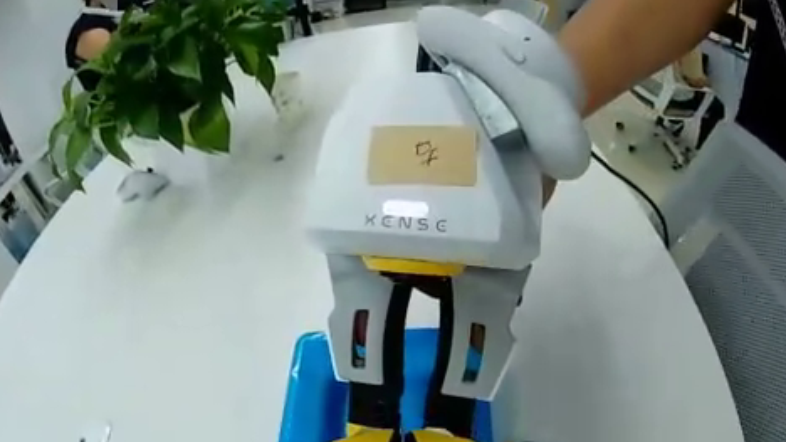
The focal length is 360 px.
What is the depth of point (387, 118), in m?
0.082
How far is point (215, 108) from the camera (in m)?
0.370
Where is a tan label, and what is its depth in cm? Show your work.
Pixel: (410, 155)
Edge pixels: (370, 156), (476, 156)
Size in pixels = 476 - 370 = 106 px
Actual size: about 2.5 cm
Distance from the camera = focal length * actual size / size in pixels = 360 * 2.5 / 106 = 8.5 cm
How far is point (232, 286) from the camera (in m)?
0.336
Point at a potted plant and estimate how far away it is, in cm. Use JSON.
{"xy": [163, 88], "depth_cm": 32.1}
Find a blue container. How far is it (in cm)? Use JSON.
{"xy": [316, 399], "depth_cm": 23.0}
